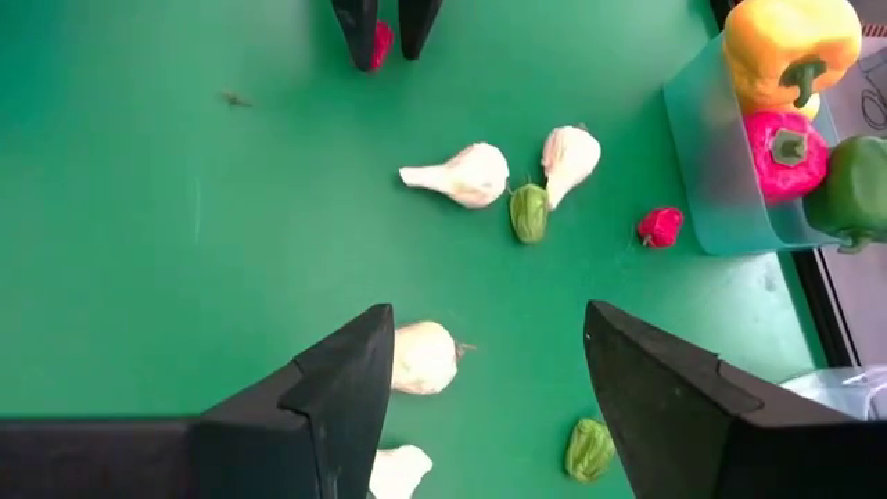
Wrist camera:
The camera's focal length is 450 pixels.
Which side of the small green pepper at 846,207 would you tap to send it away from the middle of the picture, right or left?
left
Mirror this picture across its horizontal midline: is the small green pepper at 846,207 now right or left of centre?
right
